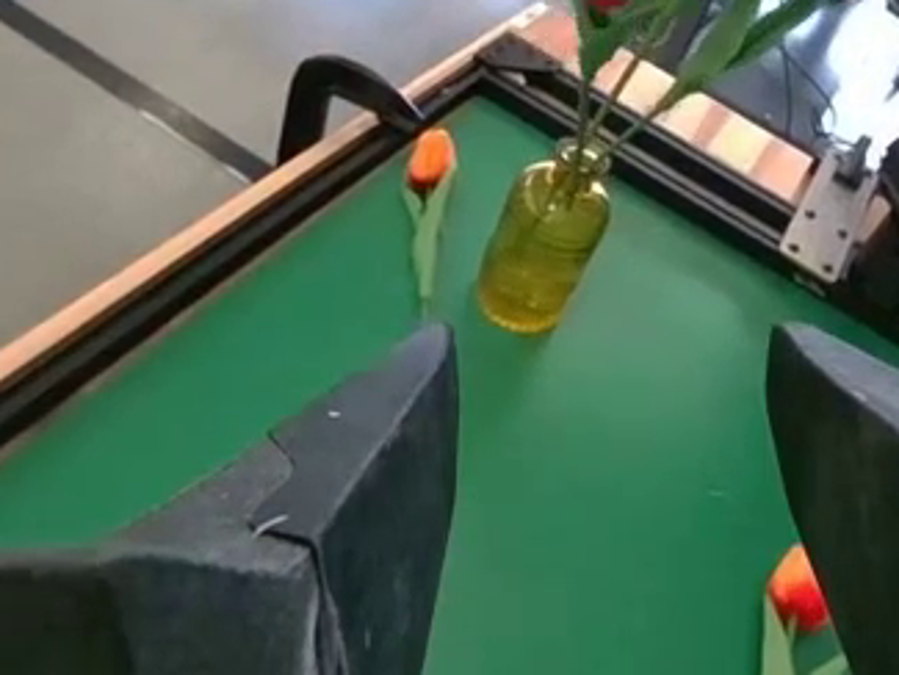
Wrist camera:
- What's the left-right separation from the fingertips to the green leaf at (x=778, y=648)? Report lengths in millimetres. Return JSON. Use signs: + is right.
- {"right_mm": 117}
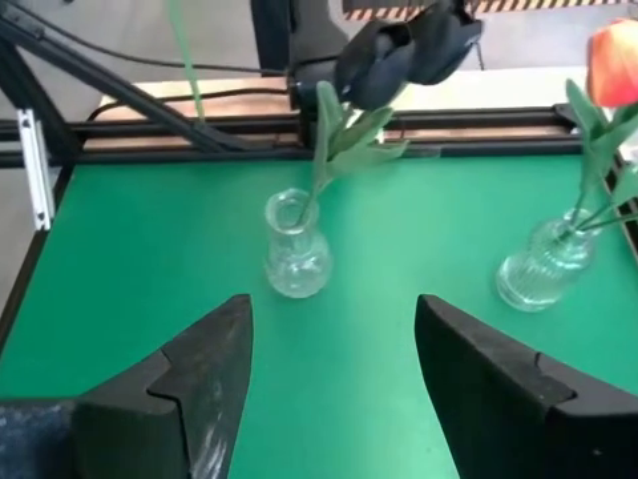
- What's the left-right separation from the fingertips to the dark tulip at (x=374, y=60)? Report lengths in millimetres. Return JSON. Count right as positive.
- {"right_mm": 30}
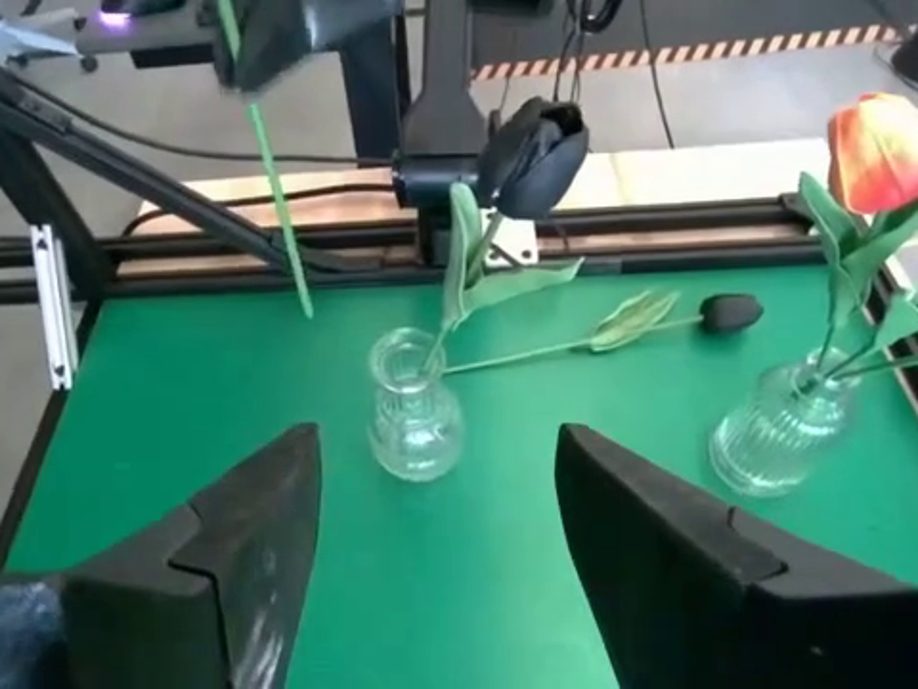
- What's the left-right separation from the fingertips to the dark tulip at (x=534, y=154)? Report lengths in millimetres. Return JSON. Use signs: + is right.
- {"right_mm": 42}
